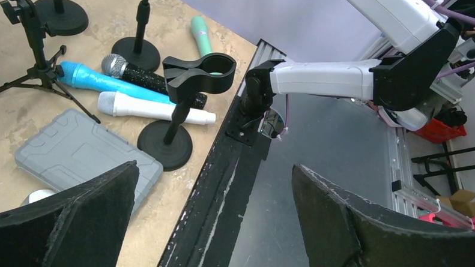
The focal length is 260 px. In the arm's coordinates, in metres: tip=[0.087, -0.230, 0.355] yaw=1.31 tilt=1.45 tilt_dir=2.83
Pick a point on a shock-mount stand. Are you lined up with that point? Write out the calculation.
Shock-mount stand: pixel (20, 13)
Where the gripper would land if lowered vertically: (144, 251)
Error right in the image ≈ -0.225 m
Error up in the image ≈ 0.246 m
Image right, in the arm's axes = (cos(yaw), sin(yaw)) = (cos(1.31), sin(1.31)) = (0.258, 0.966)
Image up, in the arm's axes = (-sin(yaw), cos(yaw)) = (-0.966, 0.258)
Move = error right × image right + error up × image up = -0.225 × (0.258, 0.966) + 0.246 × (-0.966, 0.258) = (-0.296, -0.154) m
Goal = tip + move = (0.087, -0.230) + (-0.296, -0.154) = (-0.209, -0.384) m
Distance to move = √((-0.296)² + (-0.154)²) = 0.334 m
Lined up (within 0.02 m)? 0.334 ≥ 0.02, so no
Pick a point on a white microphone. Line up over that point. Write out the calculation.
White microphone: pixel (117, 104)
Where the gripper would land if lowered vertically: (144, 251)
Error right in the image ≈ -0.097 m
Error up in the image ≈ 0.242 m
Image right, in the arm's axes = (cos(yaw), sin(yaw)) = (cos(1.31), sin(1.31)) = (0.258, 0.966)
Image up, in the arm's axes = (-sin(yaw), cos(yaw)) = (-0.966, 0.258)
Move = error right × image right + error up × image up = -0.097 × (0.258, 0.966) + 0.242 × (-0.966, 0.258) = (-0.259, -0.031) m
Goal = tip + move = (0.087, -0.230) + (-0.259, -0.031) = (-0.172, -0.261) m
Distance to move = √((-0.259)² + (-0.031)²) = 0.261 m
Lined up already (within 0.02 m)? 0.261 ≥ 0.02, so no
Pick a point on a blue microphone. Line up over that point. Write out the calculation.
Blue microphone: pixel (81, 77)
Where the gripper would land if lowered vertically: (144, 251)
Error right in the image ≈ -0.173 m
Error up in the image ≈ 0.282 m
Image right, in the arm's axes = (cos(yaw), sin(yaw)) = (cos(1.31), sin(1.31)) = (0.258, 0.966)
Image up, in the arm's axes = (-sin(yaw), cos(yaw)) = (-0.966, 0.258)
Move = error right × image right + error up × image up = -0.173 × (0.258, 0.966) + 0.282 × (-0.966, 0.258) = (-0.317, -0.094) m
Goal = tip + move = (0.087, -0.230) + (-0.317, -0.094) = (-0.230, -0.324) m
Distance to move = √((-0.317)² + (-0.094)²) = 0.331 m
Lined up already (within 0.02 m)? 0.331 ≥ 0.02, so no
